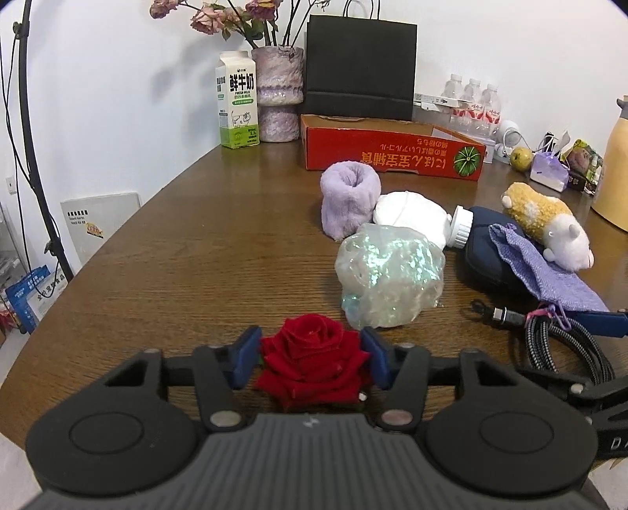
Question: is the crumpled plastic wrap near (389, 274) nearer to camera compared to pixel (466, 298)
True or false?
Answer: True.

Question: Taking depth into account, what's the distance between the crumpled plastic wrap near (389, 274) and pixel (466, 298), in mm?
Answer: 97 millimeters.

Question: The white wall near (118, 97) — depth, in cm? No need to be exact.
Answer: 65 centimeters.

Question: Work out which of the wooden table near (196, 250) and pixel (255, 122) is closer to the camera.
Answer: The wooden table near (196, 250).

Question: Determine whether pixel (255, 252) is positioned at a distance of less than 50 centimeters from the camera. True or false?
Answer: True.

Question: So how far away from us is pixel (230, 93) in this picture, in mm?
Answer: 541 millimeters.

